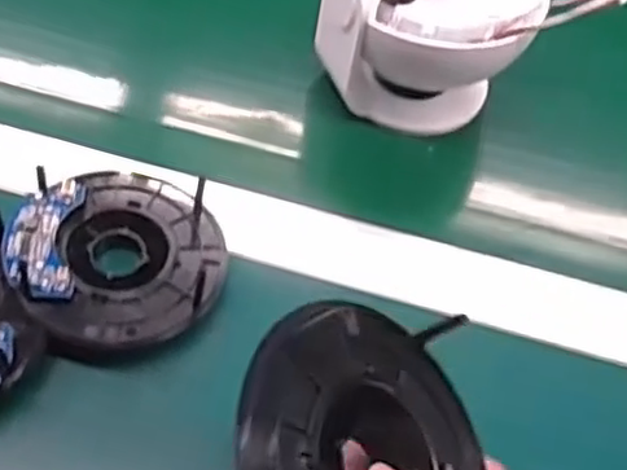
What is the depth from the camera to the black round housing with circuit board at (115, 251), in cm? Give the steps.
Edge pixels: (2, 262), (229, 262)
Physical size parallel to the image plane ~ 10.9 cm
Size in pixels = 229 - 2 = 227 px
Focal length ~ 820 px
Depth = focal length * physical size / size in pixels = 820 * 10.9 / 227 = 39.4 cm
